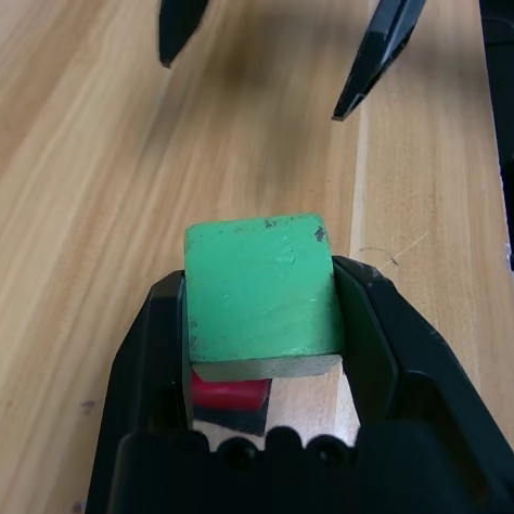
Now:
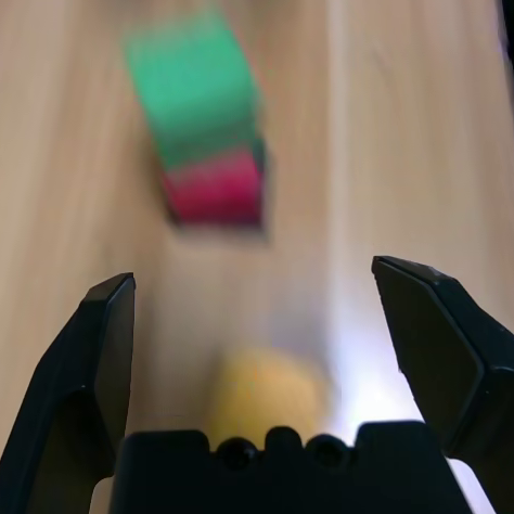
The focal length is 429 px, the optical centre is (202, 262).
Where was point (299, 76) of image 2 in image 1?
hidden
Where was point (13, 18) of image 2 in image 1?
[35, 140]
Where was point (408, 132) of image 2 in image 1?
hidden
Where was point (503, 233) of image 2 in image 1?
hidden
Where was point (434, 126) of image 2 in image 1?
hidden
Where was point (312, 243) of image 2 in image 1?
hidden
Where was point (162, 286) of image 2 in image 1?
hidden
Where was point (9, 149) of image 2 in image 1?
out of view
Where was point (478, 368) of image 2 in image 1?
on the gripper
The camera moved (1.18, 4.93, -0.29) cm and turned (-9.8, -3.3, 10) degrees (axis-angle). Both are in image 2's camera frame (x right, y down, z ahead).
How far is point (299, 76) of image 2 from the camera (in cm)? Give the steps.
Match in image 1: hidden, so can't triangulate
Depth ≈ 24.3 cm
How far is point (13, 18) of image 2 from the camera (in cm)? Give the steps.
Match in image 1: (35, 140)
Lens distortion: small
With the camera's turn undone = (35, 140) rotated by (9.8, 3.3, -10) degrees = (28, 91)
Parallax in y = 91 - 18 = 73 px
Pixels from centre = 91 - 262 = -171 px
Depth = (focal length · move down - pixels from centre · move ahead) / parallax = (429 · 4.93 - (-171) · (-0.29)) / 73 = (2114.97 - 49.59) / 73 = 2065.38 / 73 = 28.3 cm
